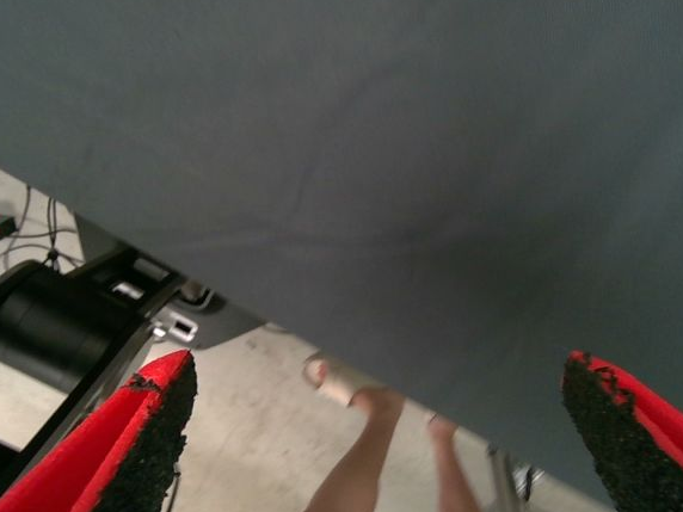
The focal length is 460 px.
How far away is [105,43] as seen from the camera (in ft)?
0.75

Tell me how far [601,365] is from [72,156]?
28.4 centimetres

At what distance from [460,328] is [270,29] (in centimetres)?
20.6

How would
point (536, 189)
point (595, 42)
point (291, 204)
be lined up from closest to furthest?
point (595, 42), point (536, 189), point (291, 204)

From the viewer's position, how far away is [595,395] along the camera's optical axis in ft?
0.28

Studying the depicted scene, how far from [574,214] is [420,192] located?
0.276 ft

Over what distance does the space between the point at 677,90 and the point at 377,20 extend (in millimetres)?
146

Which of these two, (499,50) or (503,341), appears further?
(503,341)

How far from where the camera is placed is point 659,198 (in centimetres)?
23.9

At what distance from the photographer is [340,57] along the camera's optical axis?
221 mm

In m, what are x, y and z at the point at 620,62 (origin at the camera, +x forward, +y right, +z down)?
(0.210, 0.131, -0.091)

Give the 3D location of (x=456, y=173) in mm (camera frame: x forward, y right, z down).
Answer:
(244, 62, -44)

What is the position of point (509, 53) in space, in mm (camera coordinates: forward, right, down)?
(211, 79, -95)

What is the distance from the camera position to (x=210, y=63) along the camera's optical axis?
229mm

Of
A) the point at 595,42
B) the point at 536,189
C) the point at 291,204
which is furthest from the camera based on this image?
the point at 291,204

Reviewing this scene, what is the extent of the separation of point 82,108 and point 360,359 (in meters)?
0.23

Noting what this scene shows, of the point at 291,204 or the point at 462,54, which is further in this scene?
the point at 291,204

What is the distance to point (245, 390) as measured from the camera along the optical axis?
1.74 metres

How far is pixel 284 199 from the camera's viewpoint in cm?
26.5

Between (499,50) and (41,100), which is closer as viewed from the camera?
(499,50)

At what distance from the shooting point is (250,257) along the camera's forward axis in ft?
0.94

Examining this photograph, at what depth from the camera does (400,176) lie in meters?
0.25

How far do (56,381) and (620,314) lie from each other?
57.8cm
